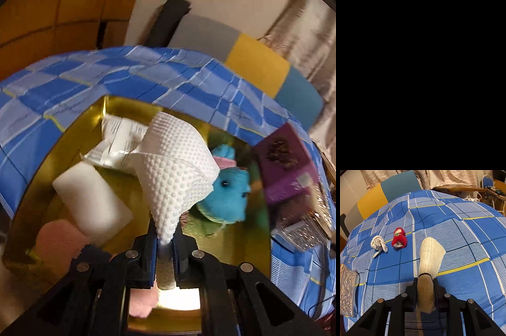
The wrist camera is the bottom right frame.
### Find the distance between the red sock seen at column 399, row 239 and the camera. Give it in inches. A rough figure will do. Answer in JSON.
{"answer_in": 8}

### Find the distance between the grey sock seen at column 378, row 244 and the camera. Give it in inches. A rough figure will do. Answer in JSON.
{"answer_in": 9}

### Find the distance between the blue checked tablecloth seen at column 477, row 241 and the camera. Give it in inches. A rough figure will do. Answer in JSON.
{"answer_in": 6}

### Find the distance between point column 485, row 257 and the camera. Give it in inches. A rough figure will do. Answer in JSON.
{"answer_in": 5}

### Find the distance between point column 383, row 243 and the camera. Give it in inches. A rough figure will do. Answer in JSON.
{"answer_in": 9}

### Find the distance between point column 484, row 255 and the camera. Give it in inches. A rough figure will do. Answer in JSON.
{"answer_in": 5}

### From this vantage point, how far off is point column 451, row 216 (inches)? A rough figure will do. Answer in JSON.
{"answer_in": 9}

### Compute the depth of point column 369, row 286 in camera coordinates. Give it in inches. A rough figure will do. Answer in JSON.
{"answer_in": 7}

